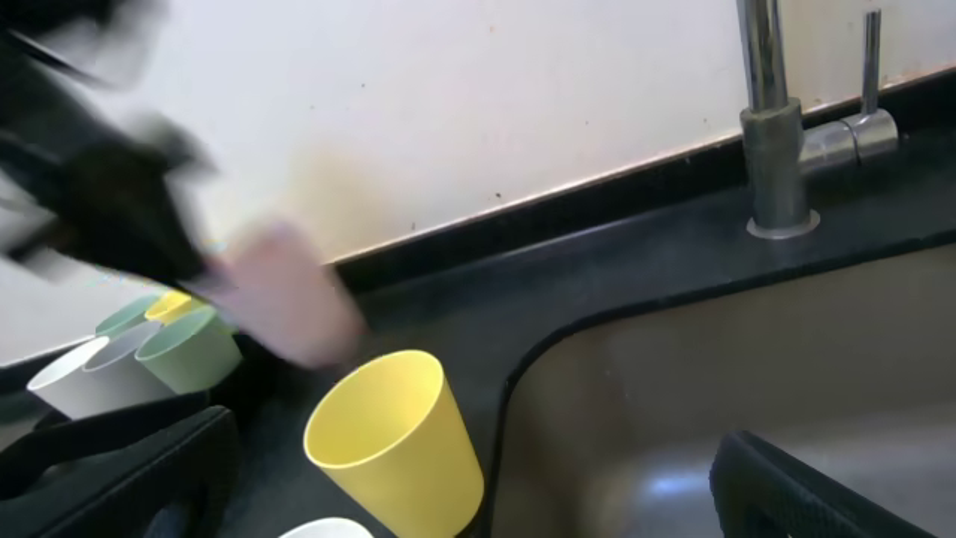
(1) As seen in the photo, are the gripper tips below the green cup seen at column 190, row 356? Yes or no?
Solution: Yes.
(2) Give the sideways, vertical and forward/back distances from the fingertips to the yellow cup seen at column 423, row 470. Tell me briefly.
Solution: 2.6 cm left, 10.8 cm down and 8.4 cm forward.
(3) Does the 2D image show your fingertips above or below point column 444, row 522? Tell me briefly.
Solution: The fingertips appear above point column 444, row 522 in the 2D image.
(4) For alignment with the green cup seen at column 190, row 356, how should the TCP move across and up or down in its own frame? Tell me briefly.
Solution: It's 25.4 cm left and 18.8 cm down.
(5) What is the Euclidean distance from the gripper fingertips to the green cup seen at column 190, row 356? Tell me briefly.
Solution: roughly 41.2 cm
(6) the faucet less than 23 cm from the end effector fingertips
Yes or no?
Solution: No
